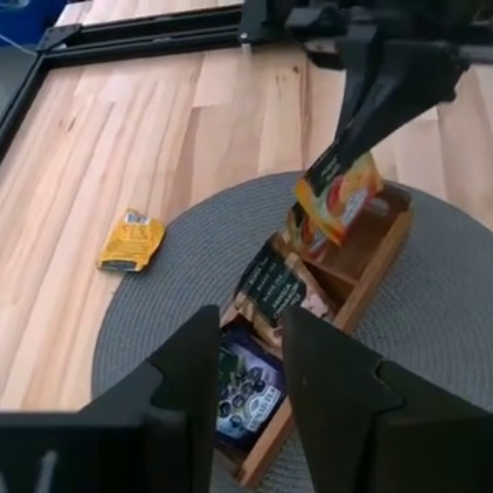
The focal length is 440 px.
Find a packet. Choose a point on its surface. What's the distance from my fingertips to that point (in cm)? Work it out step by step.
Where the fingertips would meet: pixel (252, 328), depth ≈ 11.0 cm
Packet: pixel (252, 389), depth ≈ 29.1 cm
Forward = object depth − fingertip depth = 29.1 − 11.0 = 18.1 cm
Right of the fingertips ≈ 1.7 cm
Down from the fingertips ≈ 7.2 cm
Distance = √(forward² + right² + down²) = √(18.1² + 1.7² + 7.2²) = 19.6 cm
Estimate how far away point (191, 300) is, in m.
0.405
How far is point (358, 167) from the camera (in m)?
0.319
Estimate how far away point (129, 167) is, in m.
0.523
